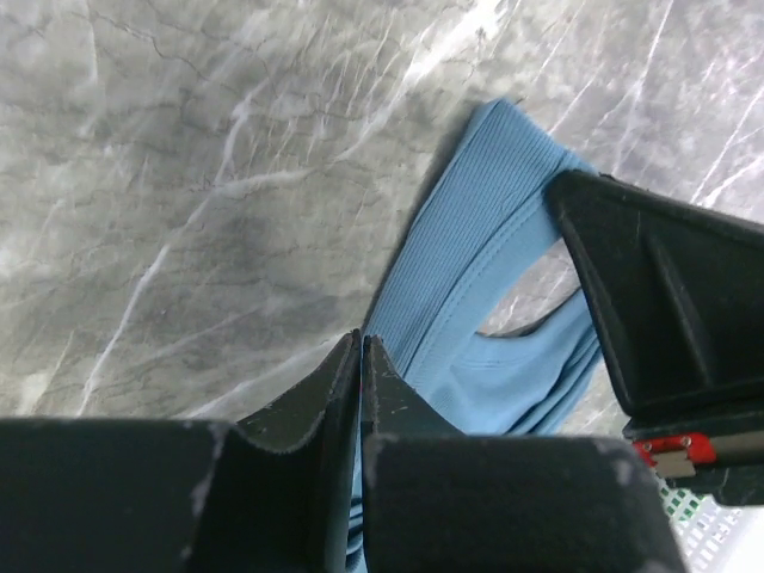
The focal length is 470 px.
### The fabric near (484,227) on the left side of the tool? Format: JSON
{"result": false}

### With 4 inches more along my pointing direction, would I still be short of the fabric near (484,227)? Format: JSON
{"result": false}

